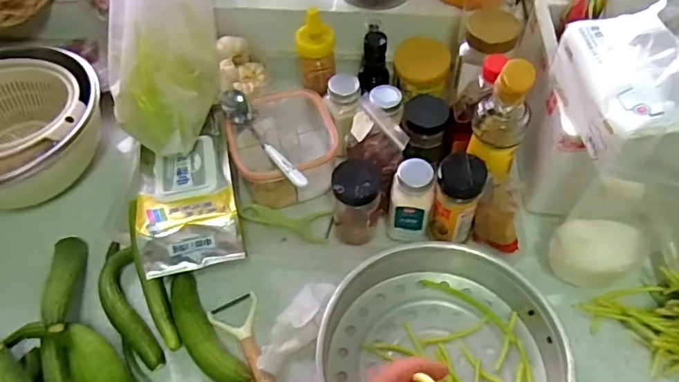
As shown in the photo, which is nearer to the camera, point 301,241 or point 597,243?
point 597,243

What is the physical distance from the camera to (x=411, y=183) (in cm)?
62.4

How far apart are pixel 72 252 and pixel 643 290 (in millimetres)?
705

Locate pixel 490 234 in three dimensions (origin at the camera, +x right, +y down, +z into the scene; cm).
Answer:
(18.6, 5.3, 65.9)

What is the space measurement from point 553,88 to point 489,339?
0.994ft

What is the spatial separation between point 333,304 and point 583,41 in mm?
386

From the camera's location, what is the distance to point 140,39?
601 mm

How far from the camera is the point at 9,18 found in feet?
2.629

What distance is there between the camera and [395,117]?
70.4cm

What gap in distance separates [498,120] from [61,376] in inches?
21.45

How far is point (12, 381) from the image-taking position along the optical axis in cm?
53.7

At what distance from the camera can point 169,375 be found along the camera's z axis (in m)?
0.602

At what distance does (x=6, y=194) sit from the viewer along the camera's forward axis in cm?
73.8

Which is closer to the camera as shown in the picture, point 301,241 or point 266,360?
point 266,360

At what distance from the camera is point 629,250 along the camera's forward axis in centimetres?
63.9

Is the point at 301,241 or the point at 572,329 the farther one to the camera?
the point at 301,241

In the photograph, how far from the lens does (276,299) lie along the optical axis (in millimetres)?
657

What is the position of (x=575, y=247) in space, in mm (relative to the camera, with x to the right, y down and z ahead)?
(276, 66, 626)

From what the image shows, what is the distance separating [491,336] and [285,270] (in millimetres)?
261

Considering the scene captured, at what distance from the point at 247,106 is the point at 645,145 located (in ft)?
1.546

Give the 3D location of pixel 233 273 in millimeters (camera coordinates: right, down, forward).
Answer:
(-135, 104, 679)
